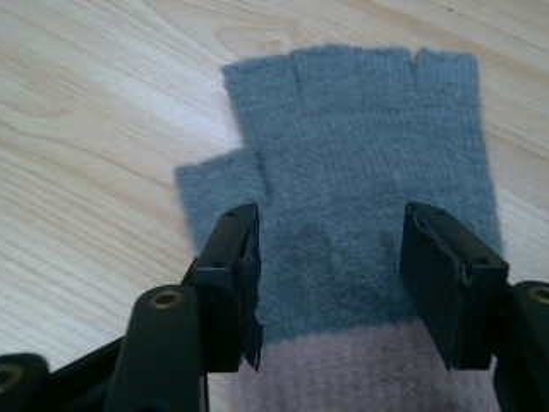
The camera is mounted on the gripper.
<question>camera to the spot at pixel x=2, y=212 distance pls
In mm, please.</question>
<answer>About 146 millimetres from the camera.</answer>
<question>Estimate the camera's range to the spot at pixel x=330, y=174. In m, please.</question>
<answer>0.137 metres or so.</answer>
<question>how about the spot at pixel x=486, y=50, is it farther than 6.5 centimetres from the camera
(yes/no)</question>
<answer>Yes.</answer>
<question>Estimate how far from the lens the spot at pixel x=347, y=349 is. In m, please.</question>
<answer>It's 0.122 metres away.</answer>
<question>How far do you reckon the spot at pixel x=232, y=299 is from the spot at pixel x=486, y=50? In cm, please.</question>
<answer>Roughly 14.7 centimetres.</answer>
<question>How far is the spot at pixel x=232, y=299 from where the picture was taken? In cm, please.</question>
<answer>Roughly 7.1 centimetres from the viewpoint.</answer>
